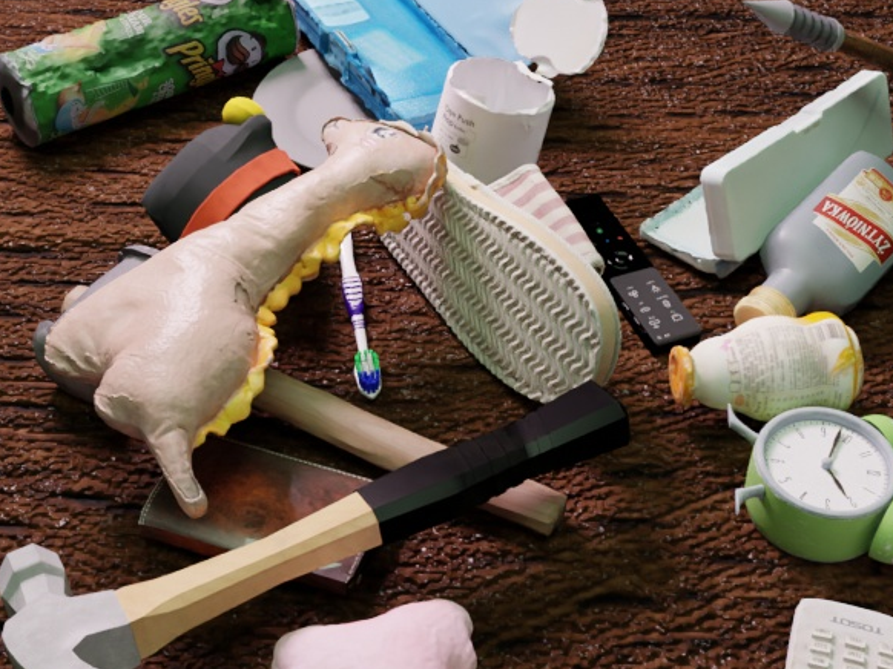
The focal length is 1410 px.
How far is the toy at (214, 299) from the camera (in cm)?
79.3
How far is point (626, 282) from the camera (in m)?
0.926
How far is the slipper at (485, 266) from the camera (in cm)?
87.9
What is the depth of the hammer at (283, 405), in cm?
81.3
